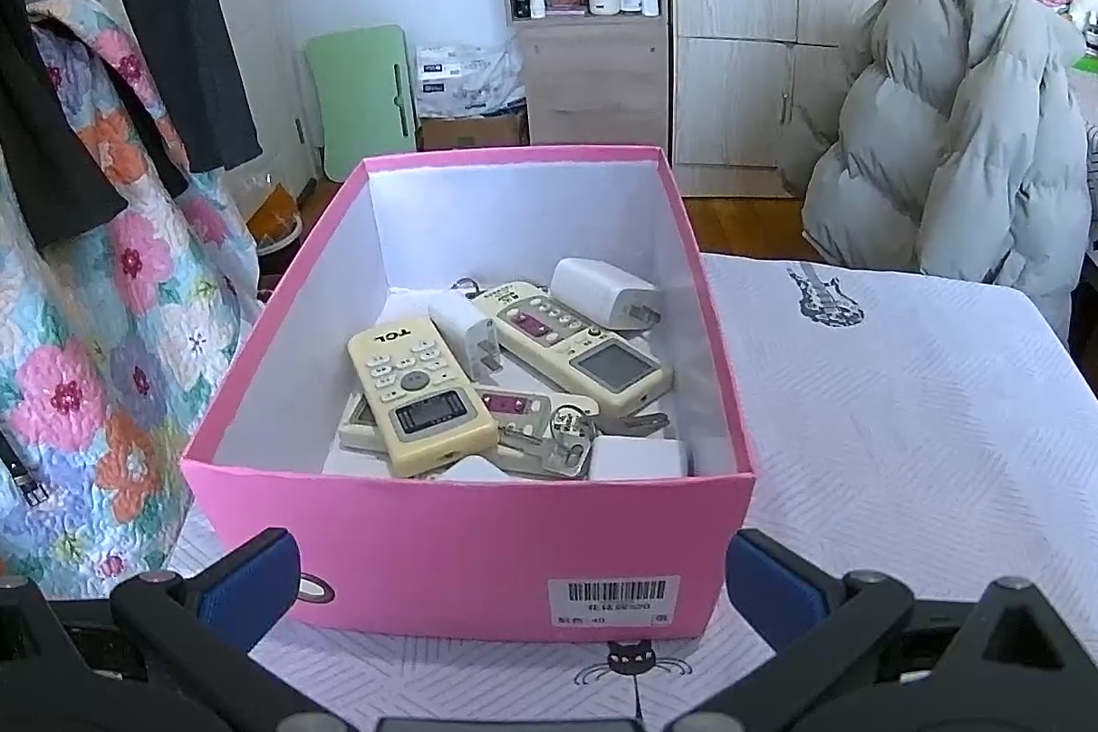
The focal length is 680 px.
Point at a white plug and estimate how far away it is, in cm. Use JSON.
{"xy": [599, 290], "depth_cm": 41.8}
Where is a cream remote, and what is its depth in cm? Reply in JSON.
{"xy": [433, 420], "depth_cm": 34.4}
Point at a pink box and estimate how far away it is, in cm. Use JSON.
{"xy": [413, 555], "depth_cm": 23.5}
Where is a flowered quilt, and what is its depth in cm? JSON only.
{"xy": [91, 417], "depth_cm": 79.2}
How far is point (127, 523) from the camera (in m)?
0.888
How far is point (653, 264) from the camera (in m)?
0.459
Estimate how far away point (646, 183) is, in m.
0.432
